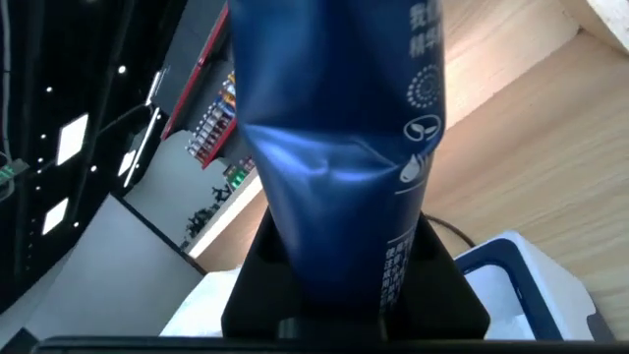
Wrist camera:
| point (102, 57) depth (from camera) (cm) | 315.7 |
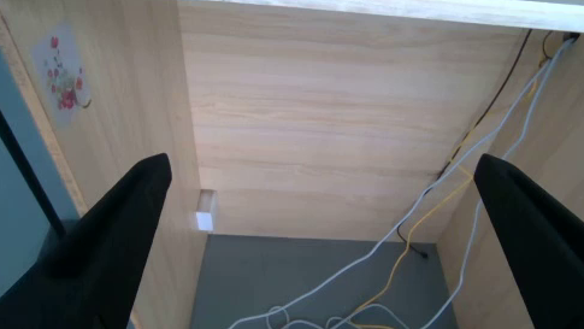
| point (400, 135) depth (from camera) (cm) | 97.0 |
